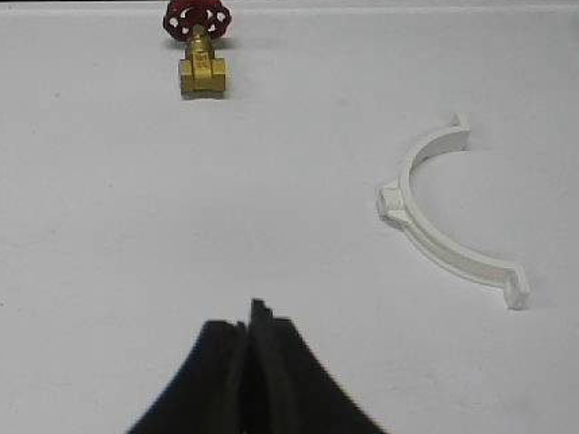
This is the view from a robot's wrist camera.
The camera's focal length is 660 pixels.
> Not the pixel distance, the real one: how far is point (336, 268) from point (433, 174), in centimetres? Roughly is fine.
11 cm.
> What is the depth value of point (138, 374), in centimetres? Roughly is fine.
35 cm.
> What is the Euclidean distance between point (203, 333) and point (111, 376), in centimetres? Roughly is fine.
25 cm.
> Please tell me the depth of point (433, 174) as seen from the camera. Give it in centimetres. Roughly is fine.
47 cm.
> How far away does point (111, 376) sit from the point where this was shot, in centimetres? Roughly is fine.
35 cm.
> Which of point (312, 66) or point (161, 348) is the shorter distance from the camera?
Point (161, 348).
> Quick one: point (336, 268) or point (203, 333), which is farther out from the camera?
Point (336, 268).
